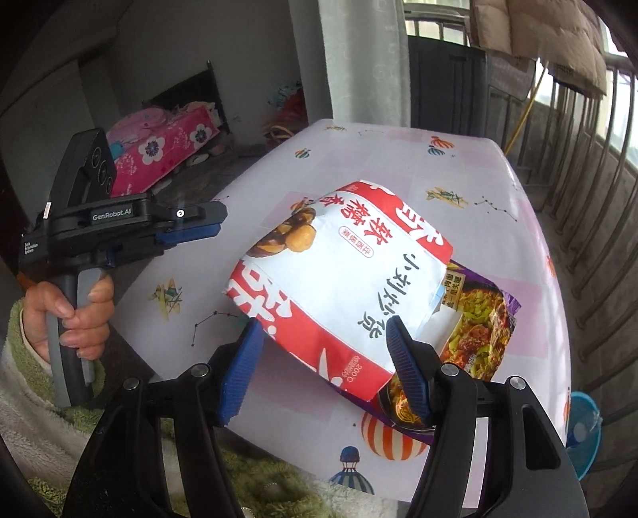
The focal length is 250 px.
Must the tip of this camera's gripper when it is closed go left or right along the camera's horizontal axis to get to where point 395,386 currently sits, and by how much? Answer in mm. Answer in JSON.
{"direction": "right", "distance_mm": 48}

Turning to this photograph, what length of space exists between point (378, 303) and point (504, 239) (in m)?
0.227

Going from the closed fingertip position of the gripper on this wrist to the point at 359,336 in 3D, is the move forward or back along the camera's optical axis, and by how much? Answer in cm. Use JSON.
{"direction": "forward", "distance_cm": 2.6}

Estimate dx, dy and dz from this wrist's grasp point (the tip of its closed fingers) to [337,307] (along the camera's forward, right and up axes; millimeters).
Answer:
(31, 7, 7)

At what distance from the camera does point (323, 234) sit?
0.178 meters

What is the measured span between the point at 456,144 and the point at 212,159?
2146 mm

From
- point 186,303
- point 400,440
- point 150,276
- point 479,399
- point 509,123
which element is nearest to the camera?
point 479,399

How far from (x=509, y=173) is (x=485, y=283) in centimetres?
36.1

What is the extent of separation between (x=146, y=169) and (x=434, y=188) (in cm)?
199.0

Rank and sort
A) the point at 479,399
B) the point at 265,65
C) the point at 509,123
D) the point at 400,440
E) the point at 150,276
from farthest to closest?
the point at 265,65 → the point at 509,123 → the point at 150,276 → the point at 400,440 → the point at 479,399

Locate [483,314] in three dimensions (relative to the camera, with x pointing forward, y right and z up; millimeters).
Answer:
(179, 138, -46)

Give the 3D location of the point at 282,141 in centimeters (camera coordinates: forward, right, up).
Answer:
(121.6, -24.0, 66.4)

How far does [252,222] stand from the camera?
34.2 centimetres

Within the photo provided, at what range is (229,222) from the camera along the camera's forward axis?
349mm

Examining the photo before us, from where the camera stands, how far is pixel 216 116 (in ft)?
6.025

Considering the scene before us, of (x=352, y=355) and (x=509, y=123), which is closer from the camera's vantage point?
(x=352, y=355)

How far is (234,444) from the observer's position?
0.492 feet

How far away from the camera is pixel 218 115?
185.4cm

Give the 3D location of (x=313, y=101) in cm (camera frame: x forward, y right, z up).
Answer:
(93.9, -6.0, 72.9)

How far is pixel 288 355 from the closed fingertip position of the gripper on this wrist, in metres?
0.094

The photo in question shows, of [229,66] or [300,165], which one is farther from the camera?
[229,66]

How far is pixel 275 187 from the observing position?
1.331 ft

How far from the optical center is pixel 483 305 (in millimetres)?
185

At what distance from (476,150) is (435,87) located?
503mm

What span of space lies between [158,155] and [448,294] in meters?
2.127

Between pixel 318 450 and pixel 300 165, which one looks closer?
pixel 318 450

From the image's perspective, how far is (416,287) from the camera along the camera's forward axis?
0.181 metres
